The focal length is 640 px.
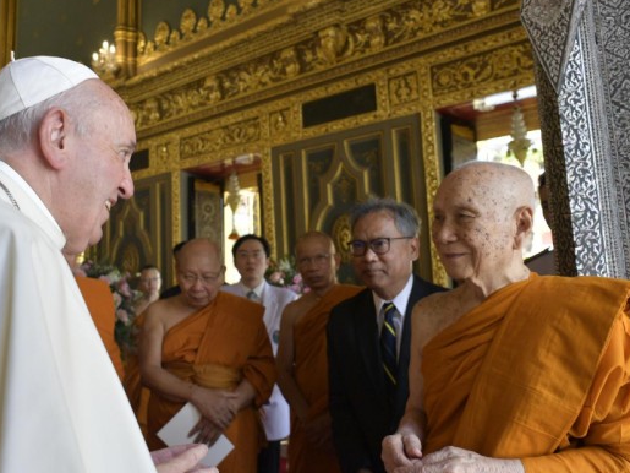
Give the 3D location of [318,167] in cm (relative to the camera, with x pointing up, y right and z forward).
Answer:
(71, 3, 663)

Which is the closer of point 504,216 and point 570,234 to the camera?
point 504,216

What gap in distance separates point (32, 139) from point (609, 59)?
6.05 ft

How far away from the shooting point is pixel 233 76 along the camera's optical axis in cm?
740

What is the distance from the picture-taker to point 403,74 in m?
6.10

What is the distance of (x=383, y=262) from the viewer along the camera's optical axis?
263 centimetres

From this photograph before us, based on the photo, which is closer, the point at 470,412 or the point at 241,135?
the point at 470,412

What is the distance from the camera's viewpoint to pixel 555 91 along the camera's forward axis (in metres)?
2.19

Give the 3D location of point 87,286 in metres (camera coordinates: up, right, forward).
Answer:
(-0.25, -1.12, 3.09)

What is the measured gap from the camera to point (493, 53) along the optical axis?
18.2 feet

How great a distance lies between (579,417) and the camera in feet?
5.16

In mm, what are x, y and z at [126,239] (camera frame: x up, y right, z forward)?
(-42, -2559, 8527)

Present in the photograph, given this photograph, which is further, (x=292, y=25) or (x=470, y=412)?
(x=292, y=25)

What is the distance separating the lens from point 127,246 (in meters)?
8.48

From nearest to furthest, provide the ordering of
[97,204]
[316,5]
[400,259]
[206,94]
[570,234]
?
1. [97,204]
2. [570,234]
3. [400,259]
4. [316,5]
5. [206,94]

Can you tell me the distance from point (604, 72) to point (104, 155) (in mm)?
1702

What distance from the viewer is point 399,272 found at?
2.64 meters

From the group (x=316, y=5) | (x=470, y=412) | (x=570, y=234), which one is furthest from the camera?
(x=316, y=5)

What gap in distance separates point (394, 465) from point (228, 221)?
699 cm

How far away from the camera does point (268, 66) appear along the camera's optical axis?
7055 mm

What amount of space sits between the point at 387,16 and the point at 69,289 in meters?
5.79

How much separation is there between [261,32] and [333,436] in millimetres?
5313

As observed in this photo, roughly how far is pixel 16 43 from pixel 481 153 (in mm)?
8169
